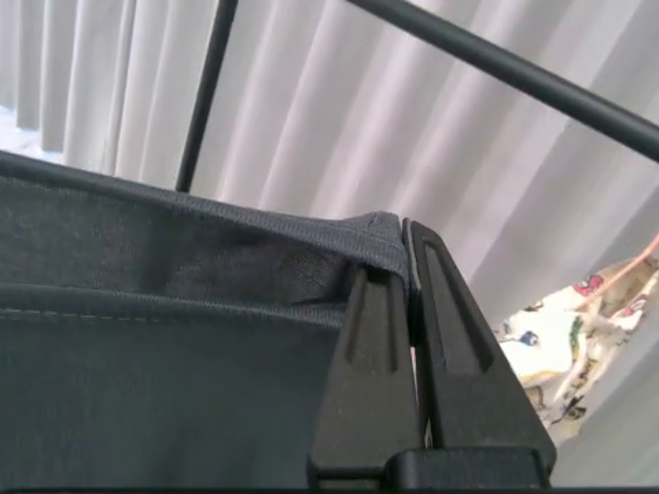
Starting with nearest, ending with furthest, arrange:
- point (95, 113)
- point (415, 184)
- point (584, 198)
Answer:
point (584, 198) → point (415, 184) → point (95, 113)

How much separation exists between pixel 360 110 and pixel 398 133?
13.2 cm

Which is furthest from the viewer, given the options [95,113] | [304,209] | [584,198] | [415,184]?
[95,113]

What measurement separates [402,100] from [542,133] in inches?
13.95

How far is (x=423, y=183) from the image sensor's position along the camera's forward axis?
3.683 feet

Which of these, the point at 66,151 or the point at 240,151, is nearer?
the point at 240,151

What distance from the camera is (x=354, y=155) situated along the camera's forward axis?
1.226 metres

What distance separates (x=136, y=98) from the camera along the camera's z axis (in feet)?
5.267

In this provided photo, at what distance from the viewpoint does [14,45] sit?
6.510ft

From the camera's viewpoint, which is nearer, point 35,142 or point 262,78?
point 262,78

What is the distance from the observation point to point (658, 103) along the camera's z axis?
0.760 m

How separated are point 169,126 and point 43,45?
0.825 metres

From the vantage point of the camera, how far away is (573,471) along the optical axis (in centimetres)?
102.2

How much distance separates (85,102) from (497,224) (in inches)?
63.97

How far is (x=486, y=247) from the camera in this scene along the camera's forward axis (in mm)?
1055

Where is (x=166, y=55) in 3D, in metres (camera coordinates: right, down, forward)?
(-0.523, -0.621, 1.468)

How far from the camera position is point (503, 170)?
3.286ft

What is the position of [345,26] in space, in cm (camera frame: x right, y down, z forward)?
(4.2, -57.1, 114.2)

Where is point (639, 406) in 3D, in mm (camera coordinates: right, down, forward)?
(676, 350, 909)

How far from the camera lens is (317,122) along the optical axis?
50.02 inches

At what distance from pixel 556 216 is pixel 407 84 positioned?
0.482 m

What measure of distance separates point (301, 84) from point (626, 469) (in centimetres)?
127.1

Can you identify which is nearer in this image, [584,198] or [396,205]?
[584,198]
